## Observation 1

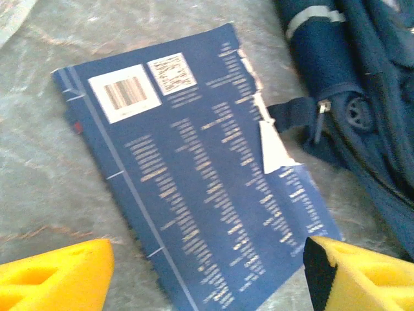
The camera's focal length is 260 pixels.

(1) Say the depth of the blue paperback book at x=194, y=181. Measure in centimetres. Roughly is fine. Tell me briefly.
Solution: About 16 centimeters from the camera.
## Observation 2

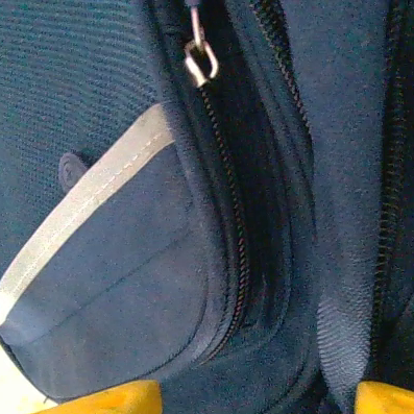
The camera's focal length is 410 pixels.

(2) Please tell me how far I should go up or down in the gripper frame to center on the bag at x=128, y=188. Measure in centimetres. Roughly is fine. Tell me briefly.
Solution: A correction of 4 centimeters up.
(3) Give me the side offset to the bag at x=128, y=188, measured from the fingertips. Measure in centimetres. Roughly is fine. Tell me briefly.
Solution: 4 centimeters to the left, more or less.
